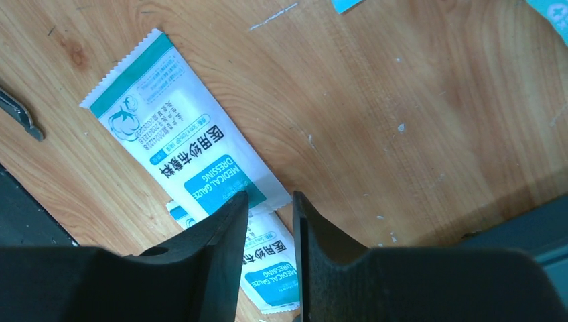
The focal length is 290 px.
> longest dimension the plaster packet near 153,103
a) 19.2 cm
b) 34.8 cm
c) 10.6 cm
c
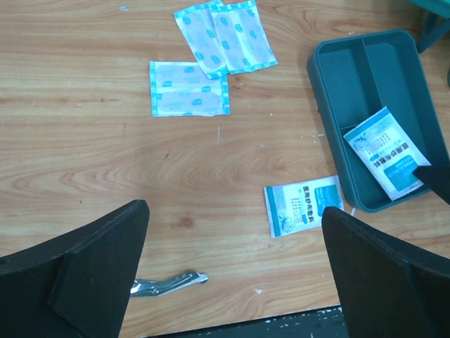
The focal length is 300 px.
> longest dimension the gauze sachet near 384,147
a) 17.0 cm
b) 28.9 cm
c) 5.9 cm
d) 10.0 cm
d
